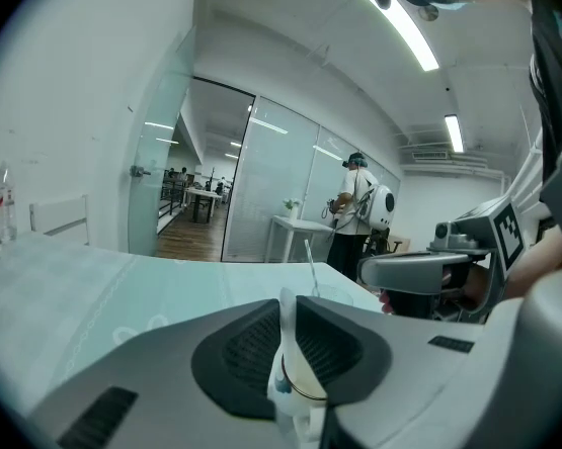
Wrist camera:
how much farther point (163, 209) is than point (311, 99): 3.1 ft.
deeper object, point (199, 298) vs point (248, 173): Point (248, 173).
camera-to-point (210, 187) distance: 11.7 ft.
